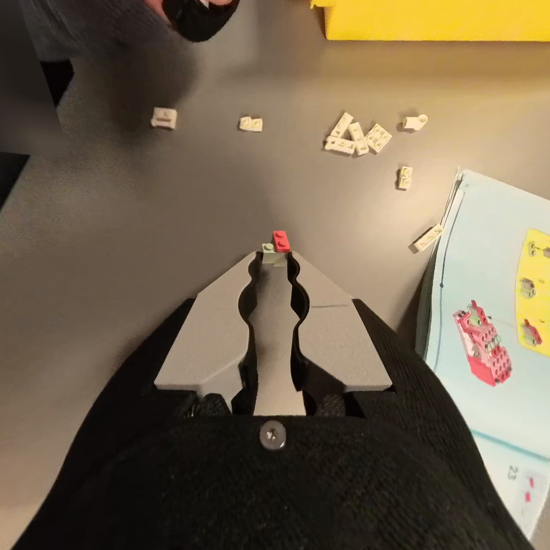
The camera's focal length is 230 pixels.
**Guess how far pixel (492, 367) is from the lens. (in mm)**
Depth: 150 mm.

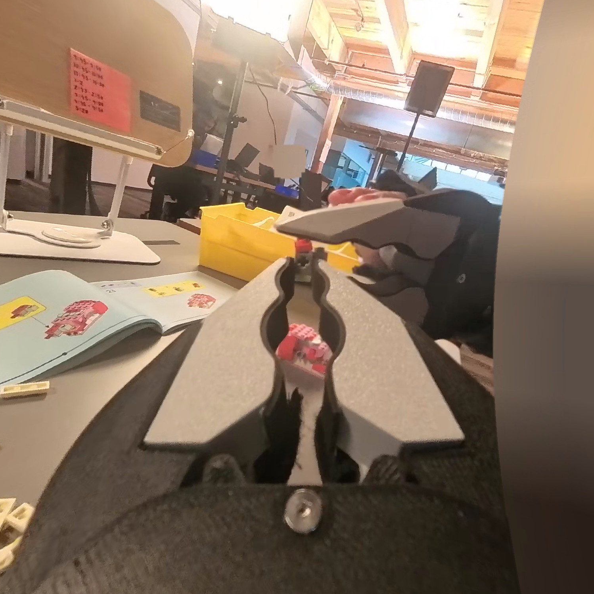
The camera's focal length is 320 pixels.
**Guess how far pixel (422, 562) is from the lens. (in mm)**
Depth: 45 mm.

